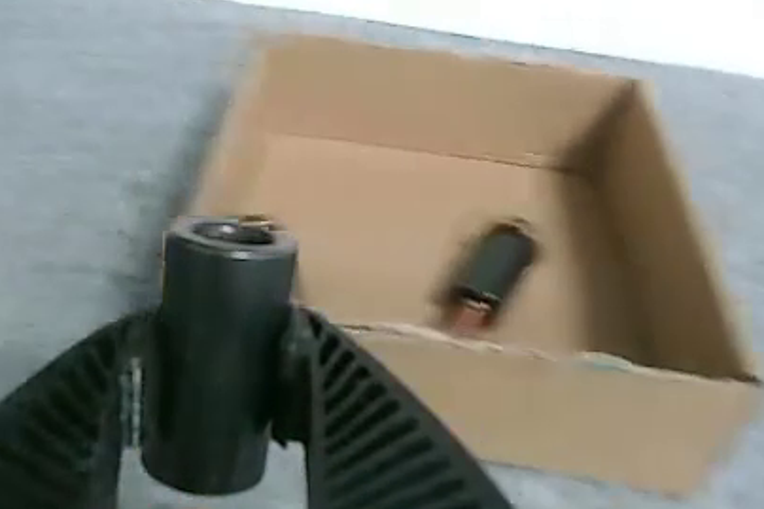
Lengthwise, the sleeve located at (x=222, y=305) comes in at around 4.0 cm.
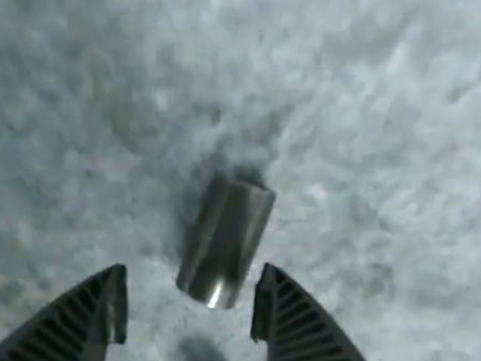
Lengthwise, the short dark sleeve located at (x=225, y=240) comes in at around 3.7 cm.
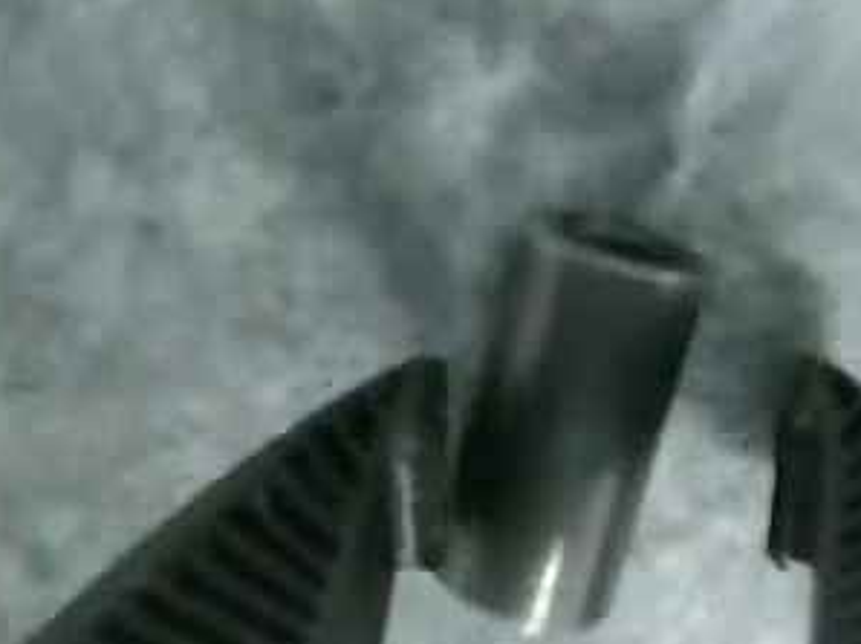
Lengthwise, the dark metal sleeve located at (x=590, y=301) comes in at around 3.9 cm.
